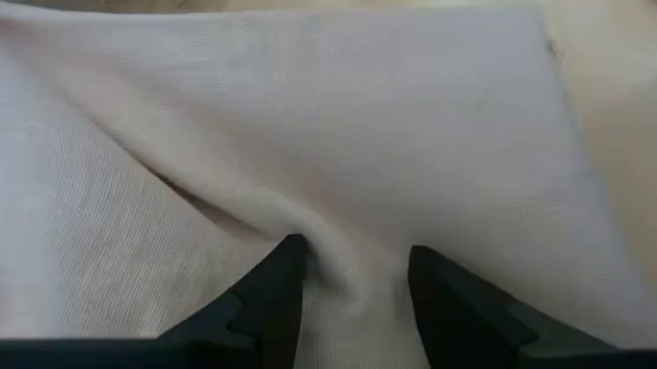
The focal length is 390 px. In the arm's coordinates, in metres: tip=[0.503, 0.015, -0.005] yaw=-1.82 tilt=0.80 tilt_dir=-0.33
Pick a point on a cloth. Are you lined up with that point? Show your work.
Cloth: at (160, 139)
Where the gripper would land, going straight down: (358, 258)
Error right in the picture ≈ -0.062 m
Error up in the picture ≈ 0.036 m
Picture right, in the arm's axes = (cos(yaw), sin(yaw)) = (cos(-1.82), sin(-1.82)) = (-0.247, -0.969)
Picture up, in the arm's axes = (-sin(yaw), cos(yaw)) = (0.969, -0.247)
Move = error right × picture right + error up × picture up = -0.062 × (-0.247, -0.969) + 0.036 × (0.969, -0.247) = (0.050, 0.051) m
New position = tip + move = (0.503, 0.015) + (0.050, 0.051) = (0.553, 0.066) m
Distance to move = √(0.050² + 0.051²) = 0.071 m
Lined up (within 0.02 m)? 0.071 ≥ 0.02, so no
